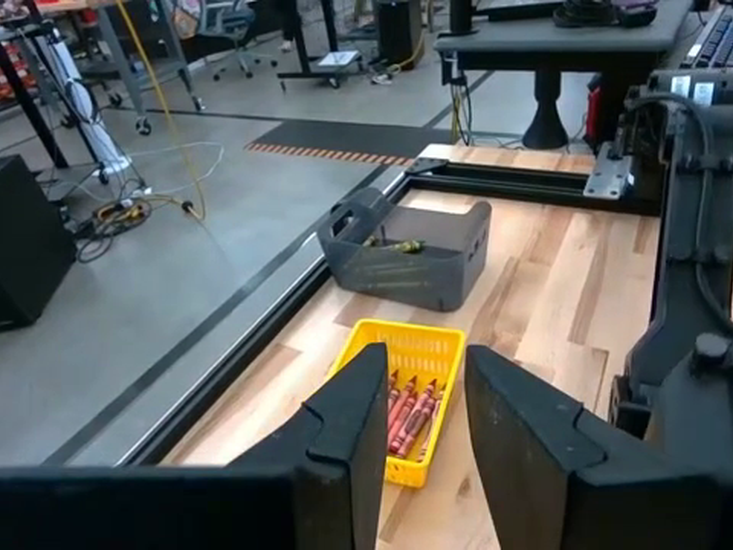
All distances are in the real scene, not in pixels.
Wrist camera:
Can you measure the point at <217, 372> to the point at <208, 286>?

1764 mm.

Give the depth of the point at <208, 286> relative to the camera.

2226 mm.

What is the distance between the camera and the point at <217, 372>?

547 mm.

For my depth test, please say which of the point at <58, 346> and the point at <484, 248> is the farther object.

The point at <58, 346>.

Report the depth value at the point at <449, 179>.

823 mm.

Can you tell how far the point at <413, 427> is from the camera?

455 mm.

